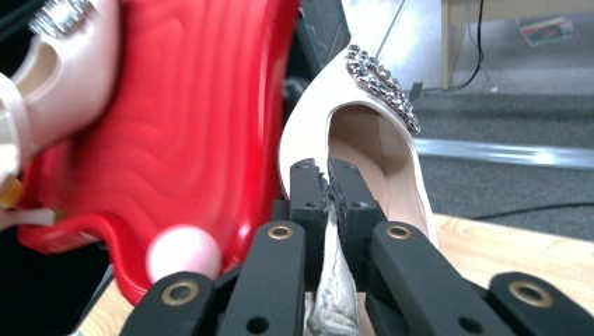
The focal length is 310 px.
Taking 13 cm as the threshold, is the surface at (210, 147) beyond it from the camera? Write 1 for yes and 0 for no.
1
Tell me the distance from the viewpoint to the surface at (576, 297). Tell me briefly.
34.8 cm or so.
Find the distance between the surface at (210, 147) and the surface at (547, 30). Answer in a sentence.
They're about 195.4 cm apart.
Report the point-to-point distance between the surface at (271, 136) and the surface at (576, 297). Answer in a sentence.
It comes to 41.7 cm.
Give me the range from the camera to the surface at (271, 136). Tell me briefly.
Somewhere near 16.5 cm.
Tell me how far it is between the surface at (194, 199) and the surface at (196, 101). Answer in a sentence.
My estimate is 6.4 cm.
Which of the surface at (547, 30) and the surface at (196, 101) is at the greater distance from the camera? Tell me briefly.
Farther: the surface at (547, 30)
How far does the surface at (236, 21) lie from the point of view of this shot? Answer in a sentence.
I'd estimate 18.7 cm.
